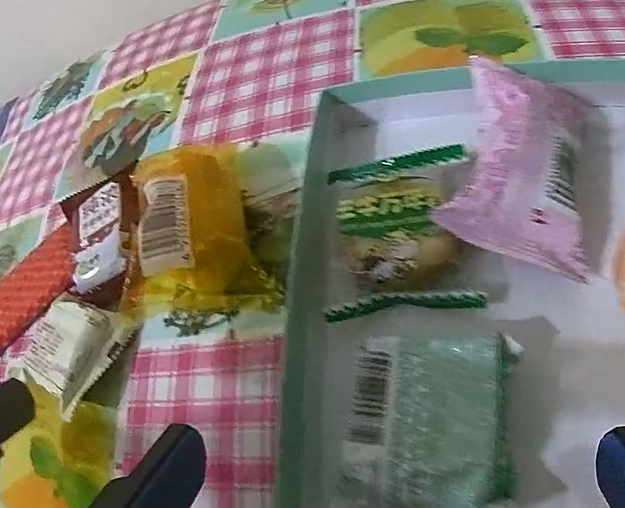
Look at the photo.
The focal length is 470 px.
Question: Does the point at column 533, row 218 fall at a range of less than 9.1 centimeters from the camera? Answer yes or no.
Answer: No.

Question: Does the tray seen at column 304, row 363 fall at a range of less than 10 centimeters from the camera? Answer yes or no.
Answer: No.

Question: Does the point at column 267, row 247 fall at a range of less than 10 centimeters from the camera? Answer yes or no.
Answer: No.

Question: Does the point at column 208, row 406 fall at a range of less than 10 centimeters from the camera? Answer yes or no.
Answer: No.

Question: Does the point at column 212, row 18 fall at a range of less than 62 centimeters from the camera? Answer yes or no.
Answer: Yes.

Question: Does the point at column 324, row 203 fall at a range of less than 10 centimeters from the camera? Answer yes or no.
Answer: No.

